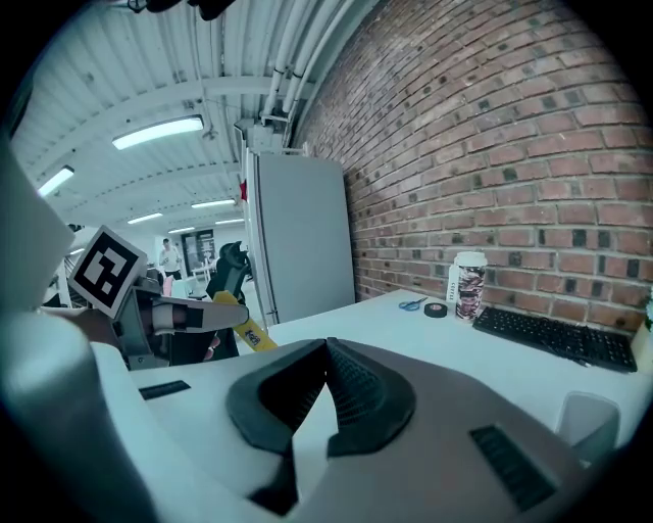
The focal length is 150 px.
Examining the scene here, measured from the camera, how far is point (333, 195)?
0.830 m

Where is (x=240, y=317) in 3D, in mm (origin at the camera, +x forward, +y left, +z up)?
(161, 101, -62)

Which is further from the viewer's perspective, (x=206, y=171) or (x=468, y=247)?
(x=206, y=171)

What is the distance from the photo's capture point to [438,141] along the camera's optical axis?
1.258ft

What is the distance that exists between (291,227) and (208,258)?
3.848m

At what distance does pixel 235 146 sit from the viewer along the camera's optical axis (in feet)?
6.731

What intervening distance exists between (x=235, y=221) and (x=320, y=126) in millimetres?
3385

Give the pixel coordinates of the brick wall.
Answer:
(490,134)

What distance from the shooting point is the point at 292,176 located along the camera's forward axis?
2.370ft

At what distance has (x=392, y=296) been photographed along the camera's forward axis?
606mm

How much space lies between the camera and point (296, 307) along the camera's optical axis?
78.5 cm

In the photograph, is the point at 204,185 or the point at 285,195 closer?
the point at 285,195

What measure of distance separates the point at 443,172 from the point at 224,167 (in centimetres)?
356.7

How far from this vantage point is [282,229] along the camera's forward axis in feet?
2.380

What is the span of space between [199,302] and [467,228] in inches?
25.19

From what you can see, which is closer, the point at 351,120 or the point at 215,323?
the point at 215,323

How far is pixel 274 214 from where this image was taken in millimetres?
704

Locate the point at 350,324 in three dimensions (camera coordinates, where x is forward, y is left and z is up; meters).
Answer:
(0.444, -0.069, -0.181)
